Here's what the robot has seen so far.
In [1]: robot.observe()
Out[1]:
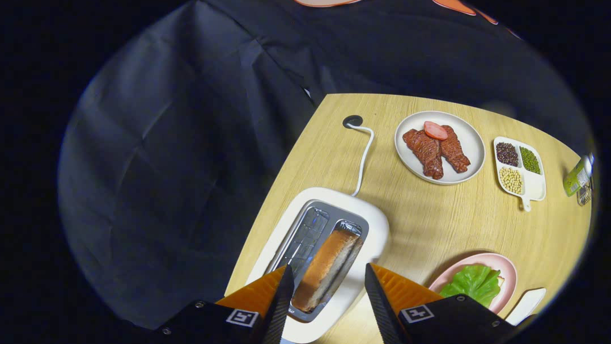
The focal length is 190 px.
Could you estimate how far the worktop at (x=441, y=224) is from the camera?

Around 10.2 inches

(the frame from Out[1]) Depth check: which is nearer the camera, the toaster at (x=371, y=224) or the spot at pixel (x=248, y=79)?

The toaster at (x=371, y=224)

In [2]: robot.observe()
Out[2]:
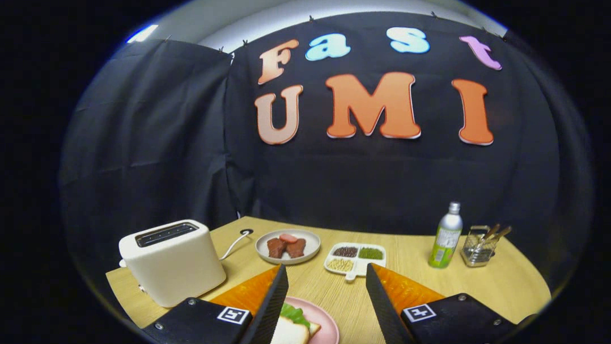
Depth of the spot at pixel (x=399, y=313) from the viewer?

Around 2.2 inches

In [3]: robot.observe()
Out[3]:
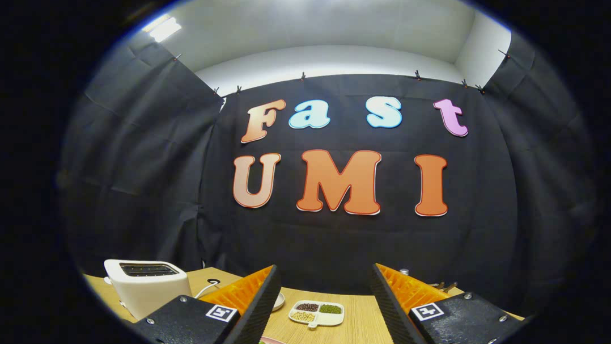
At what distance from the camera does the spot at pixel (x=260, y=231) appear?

Around 35.7 inches

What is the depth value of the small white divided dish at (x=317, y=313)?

Around 15.3 inches

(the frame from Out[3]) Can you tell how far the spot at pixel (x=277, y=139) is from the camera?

Around 41.8 inches

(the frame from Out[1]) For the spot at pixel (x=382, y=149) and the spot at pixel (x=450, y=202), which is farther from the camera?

The spot at pixel (x=382, y=149)

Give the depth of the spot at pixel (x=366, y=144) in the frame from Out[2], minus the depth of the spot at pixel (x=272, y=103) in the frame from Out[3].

-18.8 inches

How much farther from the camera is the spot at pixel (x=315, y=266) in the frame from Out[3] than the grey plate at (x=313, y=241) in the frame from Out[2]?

7.3 inches

